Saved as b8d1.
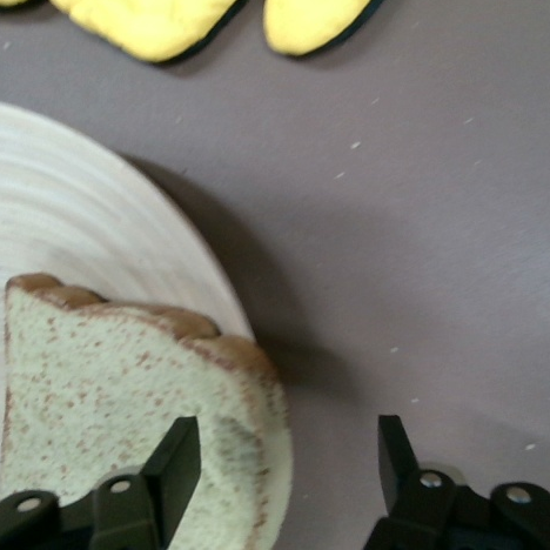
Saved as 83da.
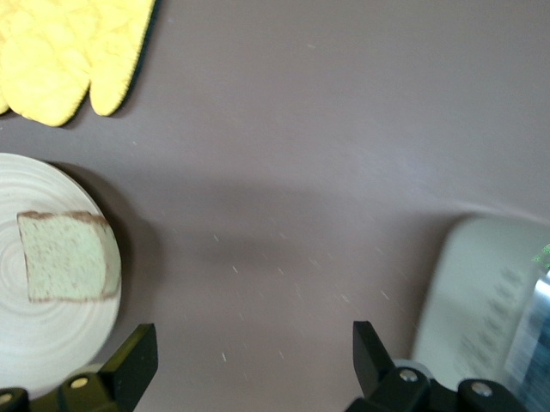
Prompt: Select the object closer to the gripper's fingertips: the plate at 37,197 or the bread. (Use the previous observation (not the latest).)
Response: the bread

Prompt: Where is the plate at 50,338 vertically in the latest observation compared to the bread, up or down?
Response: down

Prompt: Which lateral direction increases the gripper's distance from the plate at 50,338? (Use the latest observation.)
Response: right

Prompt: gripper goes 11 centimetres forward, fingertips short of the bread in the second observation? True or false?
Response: true

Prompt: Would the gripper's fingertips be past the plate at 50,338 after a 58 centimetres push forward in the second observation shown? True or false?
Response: true

